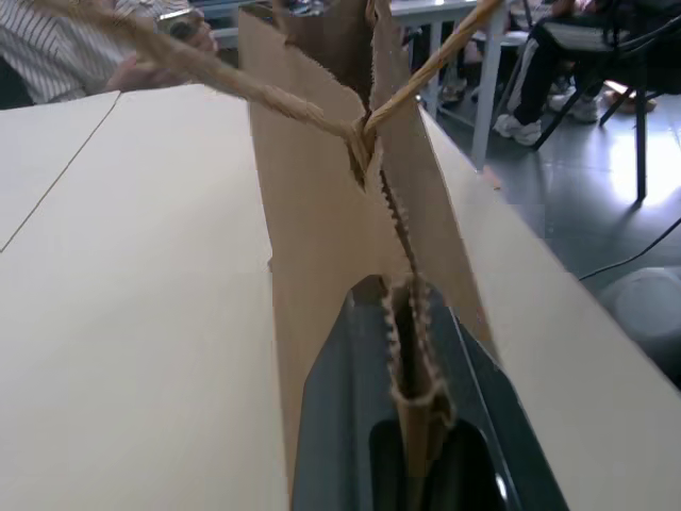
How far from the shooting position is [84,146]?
492 millimetres

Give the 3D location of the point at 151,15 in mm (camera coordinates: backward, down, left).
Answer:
(-893, -521, 406)

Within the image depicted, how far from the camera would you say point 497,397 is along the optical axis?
64 mm

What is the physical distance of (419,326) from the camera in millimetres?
69

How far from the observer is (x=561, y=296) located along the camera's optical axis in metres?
0.250

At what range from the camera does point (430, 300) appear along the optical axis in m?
0.072

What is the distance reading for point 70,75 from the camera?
86.2 centimetres

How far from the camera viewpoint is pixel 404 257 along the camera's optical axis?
0.078 metres

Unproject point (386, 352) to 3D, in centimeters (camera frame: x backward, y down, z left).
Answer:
(-6.5, 1.5, -0.7)

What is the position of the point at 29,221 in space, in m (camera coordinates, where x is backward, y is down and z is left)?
(-0.368, -0.031, 0.276)

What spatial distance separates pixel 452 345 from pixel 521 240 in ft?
0.833

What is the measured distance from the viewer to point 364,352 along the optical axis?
2.56 inches

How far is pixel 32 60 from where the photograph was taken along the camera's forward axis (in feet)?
2.707
